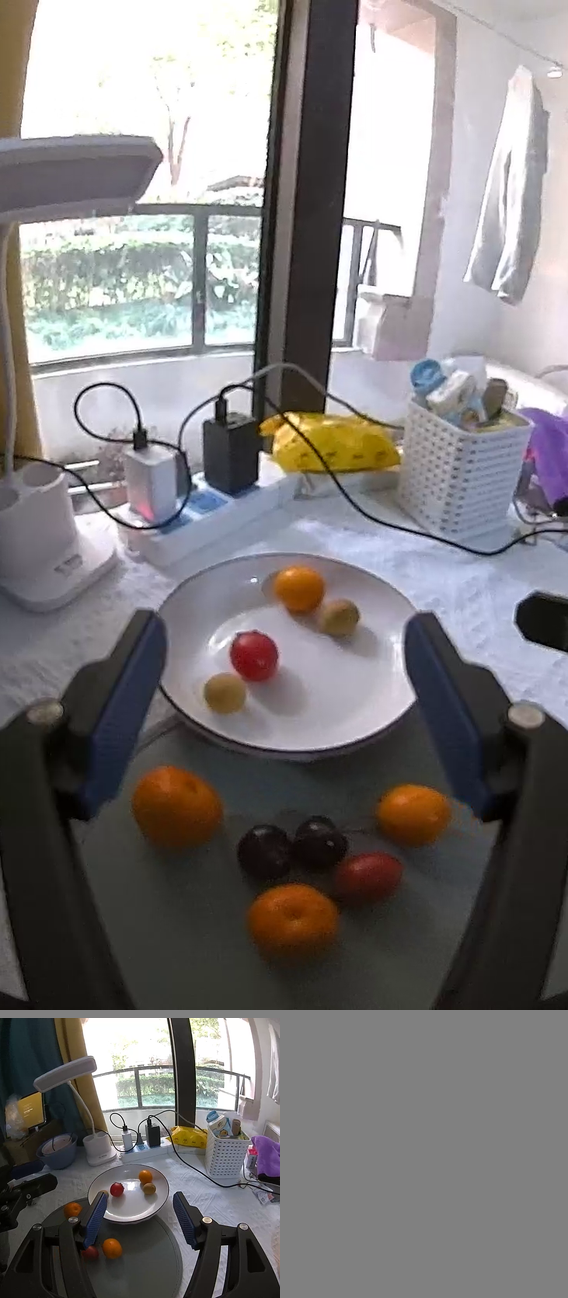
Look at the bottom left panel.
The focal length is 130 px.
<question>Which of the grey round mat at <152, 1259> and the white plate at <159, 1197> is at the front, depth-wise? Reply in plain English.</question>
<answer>Between the grey round mat at <152, 1259> and the white plate at <159, 1197>, the one more in the foreground is the grey round mat.</answer>
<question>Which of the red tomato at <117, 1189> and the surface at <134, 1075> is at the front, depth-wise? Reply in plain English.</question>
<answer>Between the red tomato at <117, 1189> and the surface at <134, 1075>, the one more in the foreground is the red tomato at <117, 1189>.</answer>
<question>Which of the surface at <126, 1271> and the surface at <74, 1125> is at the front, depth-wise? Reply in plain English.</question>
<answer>Between the surface at <126, 1271> and the surface at <74, 1125>, the one more in the foreground is the surface at <126, 1271>.</answer>
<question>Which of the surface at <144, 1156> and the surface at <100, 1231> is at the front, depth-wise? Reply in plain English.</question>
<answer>Between the surface at <144, 1156> and the surface at <100, 1231>, the one more in the foreground is the surface at <100, 1231>.</answer>
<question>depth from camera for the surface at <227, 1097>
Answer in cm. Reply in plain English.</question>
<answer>The surface at <227, 1097> sits 157.9 cm from the camera.</answer>
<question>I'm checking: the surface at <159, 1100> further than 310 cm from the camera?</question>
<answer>no</answer>
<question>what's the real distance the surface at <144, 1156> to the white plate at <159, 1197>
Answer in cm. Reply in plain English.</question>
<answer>The estimated distance from the white plate at <159, 1197> to the surface at <144, 1156> is 17.2 cm.</answer>
